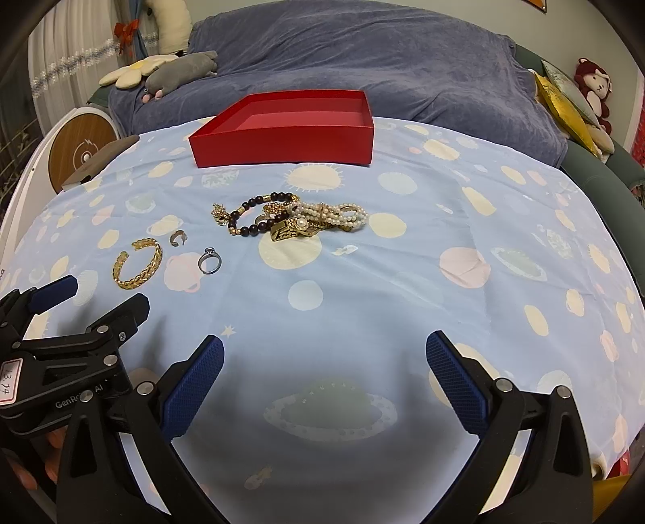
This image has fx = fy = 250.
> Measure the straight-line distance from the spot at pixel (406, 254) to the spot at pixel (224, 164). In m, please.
0.258 metres
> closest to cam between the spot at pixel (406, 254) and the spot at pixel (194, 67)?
The spot at pixel (406, 254)
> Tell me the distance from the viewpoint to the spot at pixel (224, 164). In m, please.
0.298 metres
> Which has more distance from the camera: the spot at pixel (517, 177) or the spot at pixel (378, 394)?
The spot at pixel (517, 177)
